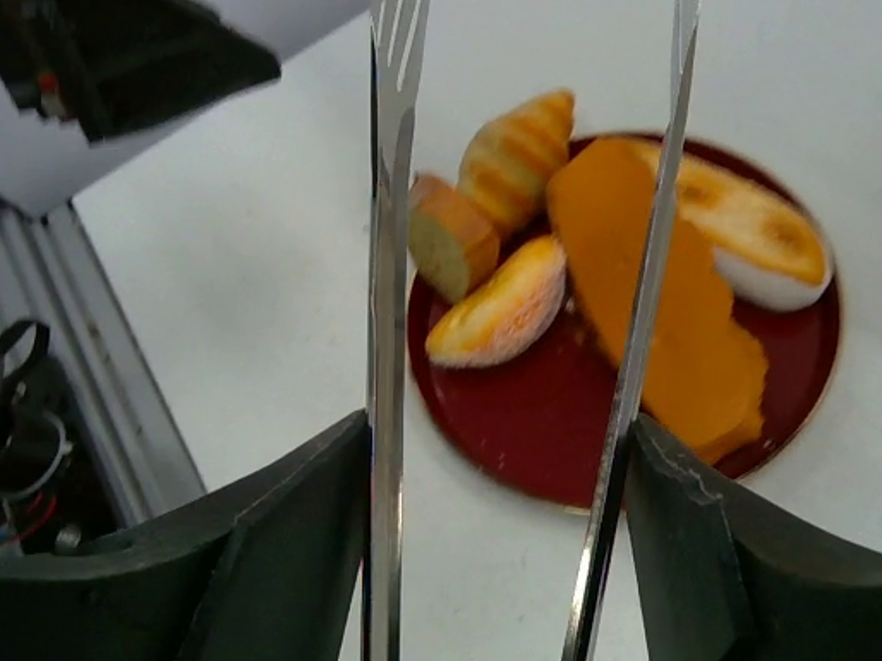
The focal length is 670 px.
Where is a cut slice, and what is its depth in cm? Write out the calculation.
Pixel: (507, 315)
Edge pixels: (446, 367), (565, 261)
Size in the image = sqrt((565 - 446)^2 + (367 - 261)^2) = 159 px
True size ≈ 10.8 cm
Distance from the camera = focal length * true size / size in the image = 670 * 10.8 / 159 = 45.5 cm
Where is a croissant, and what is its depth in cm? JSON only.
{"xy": [515, 153], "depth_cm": 47.8}
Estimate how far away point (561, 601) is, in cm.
41.1
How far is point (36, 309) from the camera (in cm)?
60.2
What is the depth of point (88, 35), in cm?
24.8
